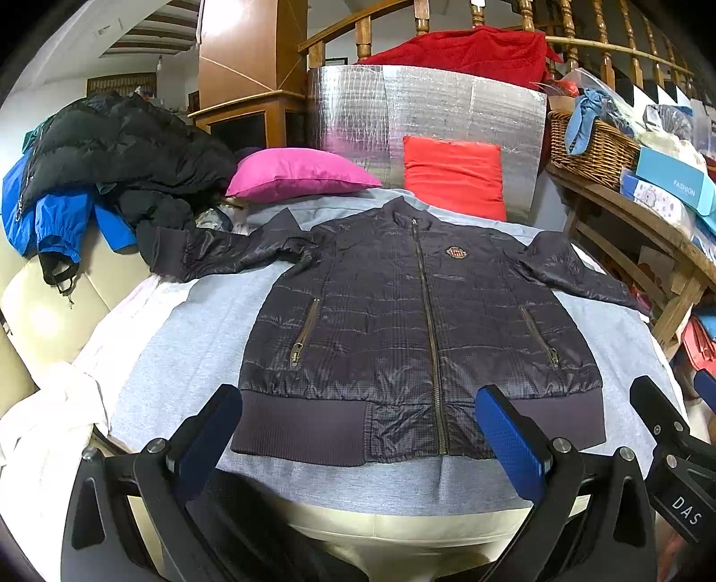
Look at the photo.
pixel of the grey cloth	(188, 340)
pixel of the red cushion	(452, 177)
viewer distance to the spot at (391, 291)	44.3 cm
